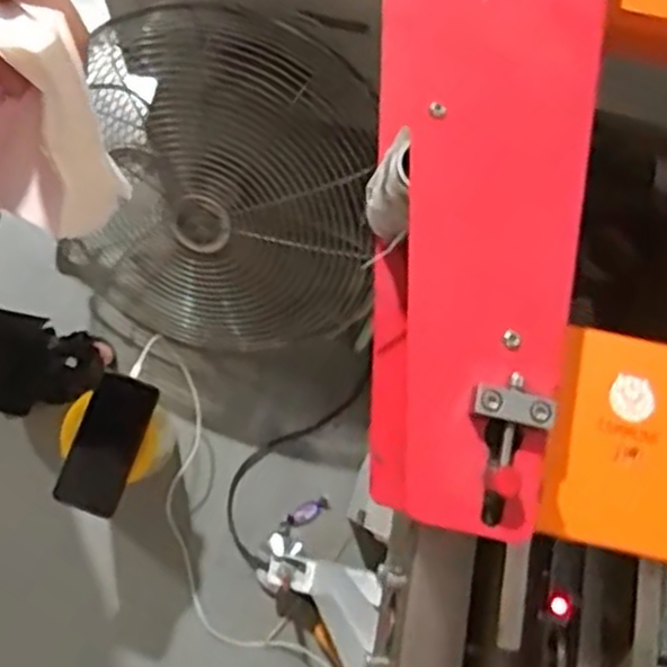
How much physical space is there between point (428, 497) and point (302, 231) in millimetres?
588

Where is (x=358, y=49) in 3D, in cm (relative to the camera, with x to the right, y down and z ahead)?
(3.3, -36.8, 102.9)

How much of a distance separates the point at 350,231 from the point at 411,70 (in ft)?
1.442

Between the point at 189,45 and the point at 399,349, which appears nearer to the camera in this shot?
the point at 399,349

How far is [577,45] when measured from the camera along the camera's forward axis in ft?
1.509

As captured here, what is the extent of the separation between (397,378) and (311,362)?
803 millimetres

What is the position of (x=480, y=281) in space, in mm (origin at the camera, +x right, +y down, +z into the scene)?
(78, -29, 447)

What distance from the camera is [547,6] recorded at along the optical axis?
1.514 ft

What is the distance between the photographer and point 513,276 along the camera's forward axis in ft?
1.457

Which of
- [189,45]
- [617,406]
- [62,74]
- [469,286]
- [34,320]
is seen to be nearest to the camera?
[62,74]

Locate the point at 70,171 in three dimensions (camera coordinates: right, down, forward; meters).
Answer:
(-0.130, -0.080, 0.393)

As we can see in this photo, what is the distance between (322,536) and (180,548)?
0.211m

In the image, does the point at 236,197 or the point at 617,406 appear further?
the point at 236,197

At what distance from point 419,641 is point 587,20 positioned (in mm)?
408

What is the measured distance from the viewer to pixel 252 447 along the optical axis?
1290 millimetres

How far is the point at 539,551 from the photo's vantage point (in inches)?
21.54

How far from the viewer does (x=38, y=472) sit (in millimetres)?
1243

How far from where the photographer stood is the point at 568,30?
0.460m

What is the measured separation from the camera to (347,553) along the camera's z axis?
126.6cm

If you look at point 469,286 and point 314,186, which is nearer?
point 469,286

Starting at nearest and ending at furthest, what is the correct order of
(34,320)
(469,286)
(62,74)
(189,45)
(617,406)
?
(62,74) < (469,286) < (617,406) < (189,45) < (34,320)

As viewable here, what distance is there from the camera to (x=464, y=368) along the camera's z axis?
0.436m

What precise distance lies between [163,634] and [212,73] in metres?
0.808
